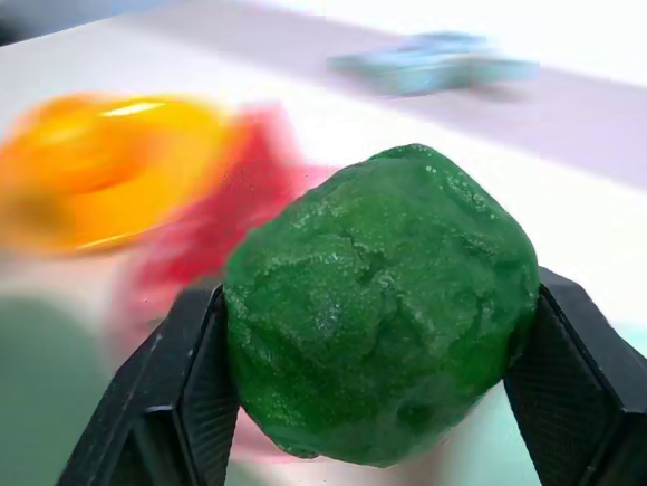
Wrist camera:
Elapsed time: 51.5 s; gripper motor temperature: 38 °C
Guess how far pixel 515,389 is from the lens.
roughly 85 mm

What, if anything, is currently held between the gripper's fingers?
A rough, rounded green object.

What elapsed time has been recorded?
51.5 s

Are the camera and pixel 490,332 less than 140 mm apart?
yes

Give me the range from the camera to the green ball near 378,304.
roughly 65 mm

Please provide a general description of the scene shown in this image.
A dark two-fingered gripper holds a rough, rounded green object close to the camera. Behind it, out of focus, are a glossy orange-yellow item and a red item on a pale surface. A light blue object lies farther back.

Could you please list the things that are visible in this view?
In view are black gripper fingers, a rounded green lump, a glossy orange-yellow item, a red item and a light blue object.

